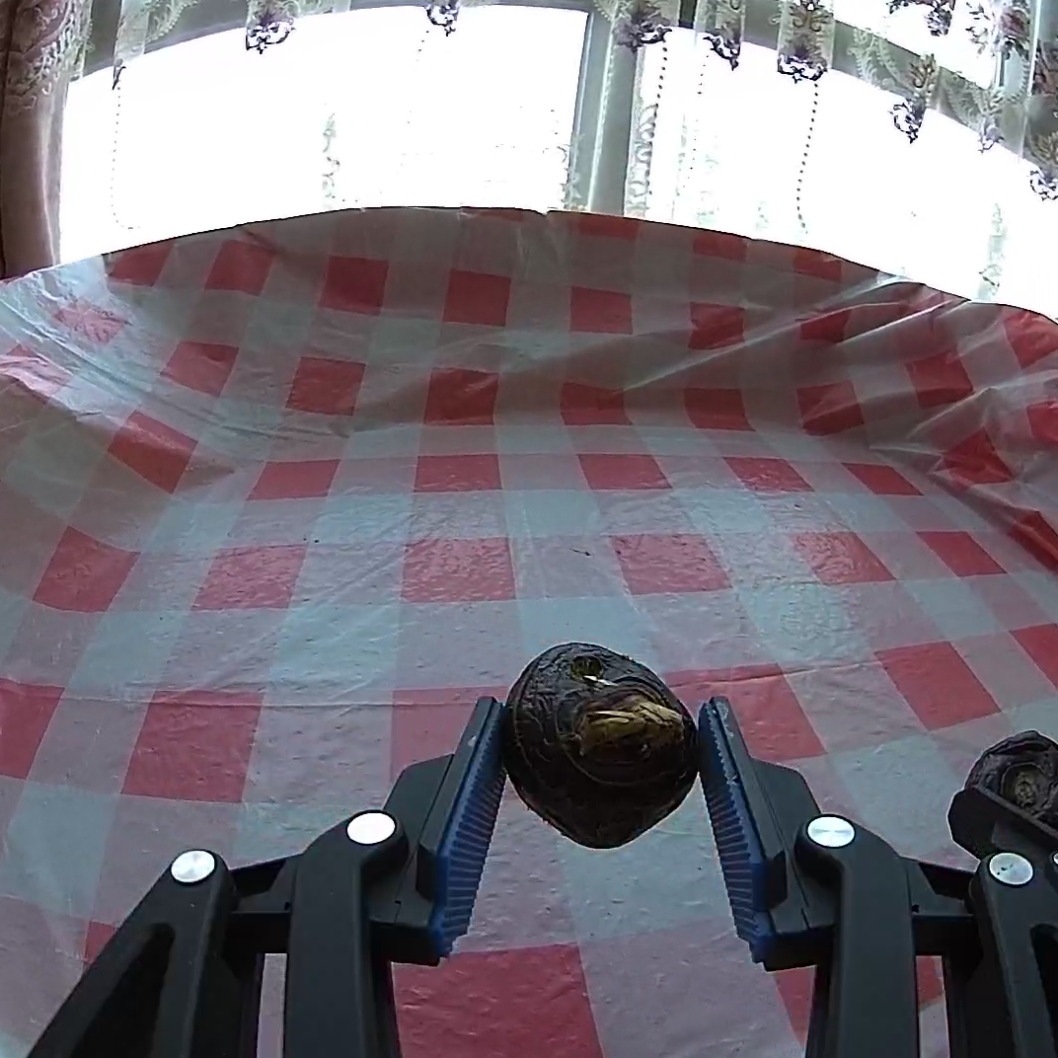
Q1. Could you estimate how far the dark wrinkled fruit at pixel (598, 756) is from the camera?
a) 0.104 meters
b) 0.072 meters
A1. a

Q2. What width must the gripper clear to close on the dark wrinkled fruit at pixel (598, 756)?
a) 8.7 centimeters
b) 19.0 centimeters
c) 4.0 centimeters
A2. c

